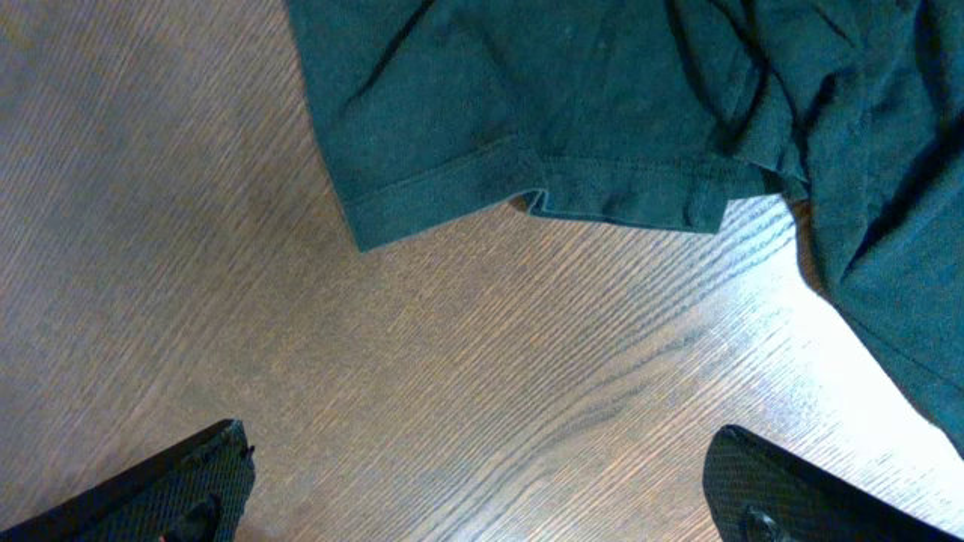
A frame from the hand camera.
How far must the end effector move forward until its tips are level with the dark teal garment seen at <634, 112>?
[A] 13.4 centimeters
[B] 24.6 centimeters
A

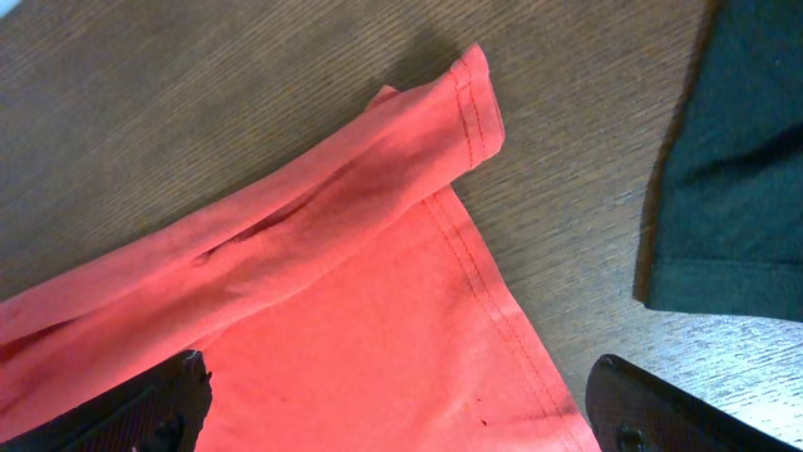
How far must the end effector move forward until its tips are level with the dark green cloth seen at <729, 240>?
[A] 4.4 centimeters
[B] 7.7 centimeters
B

